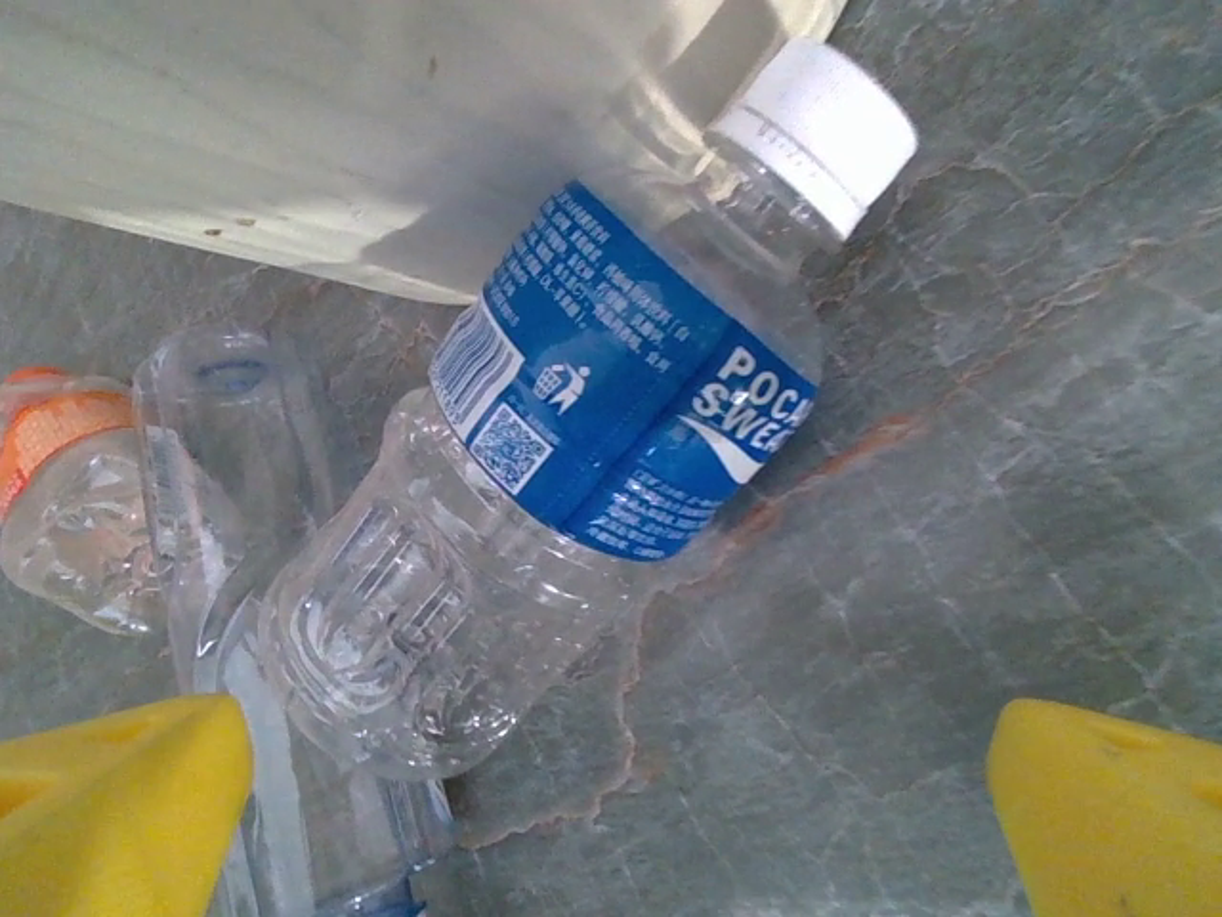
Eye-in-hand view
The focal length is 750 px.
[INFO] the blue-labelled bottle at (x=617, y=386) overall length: 160 millimeters
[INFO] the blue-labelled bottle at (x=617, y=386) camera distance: 118 millimeters
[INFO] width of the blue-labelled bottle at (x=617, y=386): 58 millimeters
